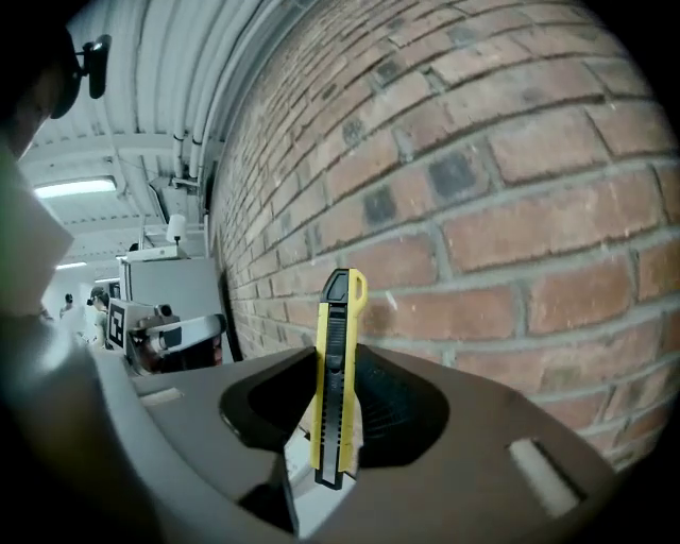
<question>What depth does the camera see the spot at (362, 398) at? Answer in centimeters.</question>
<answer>The depth is 8.6 centimeters.</answer>
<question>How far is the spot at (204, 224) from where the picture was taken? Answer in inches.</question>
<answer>45.7 inches, roughly.</answer>
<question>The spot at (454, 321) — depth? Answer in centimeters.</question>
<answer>12.6 centimeters from the camera.</answer>
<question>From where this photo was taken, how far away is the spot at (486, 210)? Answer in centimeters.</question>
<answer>Estimated at 10.0 centimeters.</answer>
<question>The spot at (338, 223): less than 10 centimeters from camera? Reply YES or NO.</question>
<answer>NO</answer>
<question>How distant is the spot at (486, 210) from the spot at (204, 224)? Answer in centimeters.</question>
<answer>174.0 centimeters or so.</answer>
